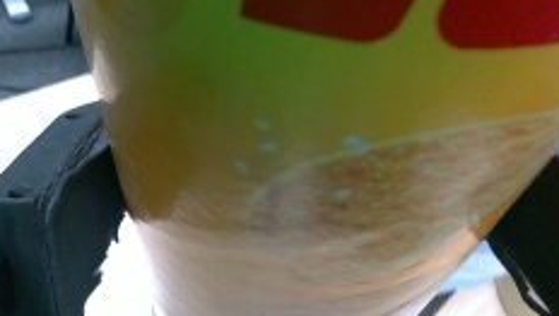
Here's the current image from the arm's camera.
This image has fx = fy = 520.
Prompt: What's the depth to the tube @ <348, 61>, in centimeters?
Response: 4.3 cm

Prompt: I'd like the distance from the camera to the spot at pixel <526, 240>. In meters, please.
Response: 0.089 m

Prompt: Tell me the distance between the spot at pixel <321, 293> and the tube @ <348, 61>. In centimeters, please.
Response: 4.0 cm

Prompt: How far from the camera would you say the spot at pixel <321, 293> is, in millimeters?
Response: 74 mm

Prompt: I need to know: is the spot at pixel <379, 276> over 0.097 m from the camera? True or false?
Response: false

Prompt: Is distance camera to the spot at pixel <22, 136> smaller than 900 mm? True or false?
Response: true

